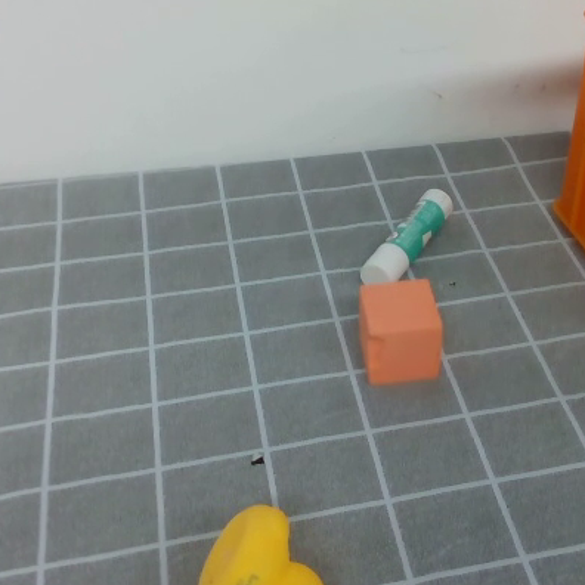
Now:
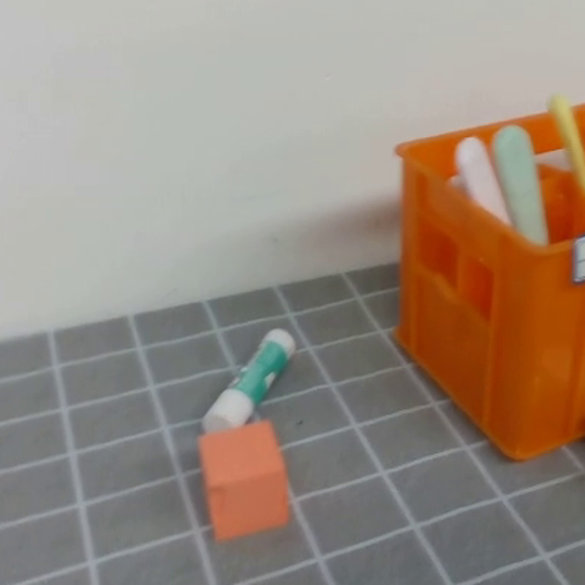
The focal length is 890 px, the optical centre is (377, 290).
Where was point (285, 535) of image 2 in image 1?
[435, 389]
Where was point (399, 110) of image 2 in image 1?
out of view
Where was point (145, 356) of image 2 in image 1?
[305, 201]
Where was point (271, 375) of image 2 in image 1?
[428, 234]
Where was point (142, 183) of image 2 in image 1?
[319, 26]
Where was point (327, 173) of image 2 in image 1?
[503, 31]
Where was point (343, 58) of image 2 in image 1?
out of view
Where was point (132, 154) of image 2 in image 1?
out of view
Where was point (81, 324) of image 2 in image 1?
[246, 162]
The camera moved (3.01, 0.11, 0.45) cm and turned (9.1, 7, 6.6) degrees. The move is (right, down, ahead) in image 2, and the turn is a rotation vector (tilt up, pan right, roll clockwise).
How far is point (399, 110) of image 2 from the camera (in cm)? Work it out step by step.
In image 1: out of view, so can't triangulate
Depth by eye: about 62.4 cm
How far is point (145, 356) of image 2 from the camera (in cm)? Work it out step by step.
In image 1: (305, 201)
Lens distortion: small
Without the rotation = (305, 201) rotated by (-9.1, -7, -6.6) degrees = (192, 358)
Parallax in x = 192 - 145 = 47 px
Pixels from centre = 192 - 377 = -185 px
Depth = (focal length * move right - pixels from centre * move ahead) / parallax = (890 * 3.01 - (-185) * 0.45) / 47 = (2678.9 - (-83.25)) / 47 = 2762.15 / 47 = 58.8 cm
